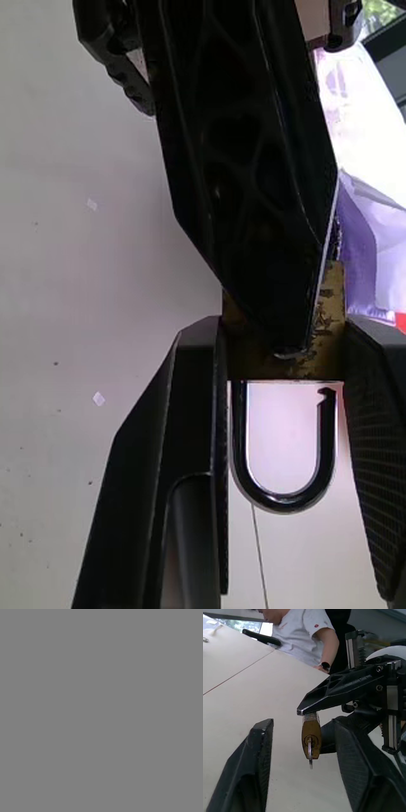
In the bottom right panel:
Judging by the image, how wide do you think the brass padlock at column 311, row 735 is?
Approx. 12 mm
So how far away from us is the brass padlock at column 311, row 735 in this picture?
Approx. 105 mm
What depth does the camera see the key at column 309, row 753 at?
Approx. 107 mm
Roughly how long would you say the brass padlock at column 311, row 735 is?
Approx. 31 mm
